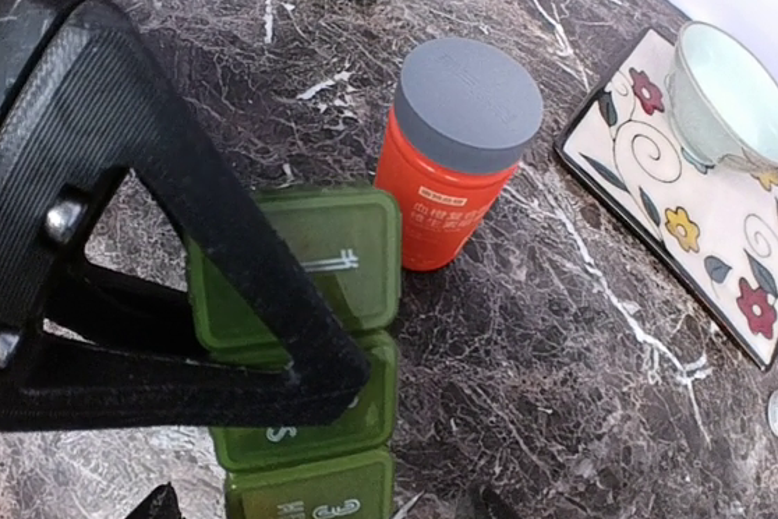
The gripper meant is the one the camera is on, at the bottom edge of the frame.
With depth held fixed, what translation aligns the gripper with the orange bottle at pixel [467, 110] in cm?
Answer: 4.7 to the right, 7.1 up
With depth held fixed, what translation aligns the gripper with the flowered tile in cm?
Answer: 26.4 to the right, 1.0 up
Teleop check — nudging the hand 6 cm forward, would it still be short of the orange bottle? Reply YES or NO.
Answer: YES.
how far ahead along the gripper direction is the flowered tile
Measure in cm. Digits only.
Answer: 17.8
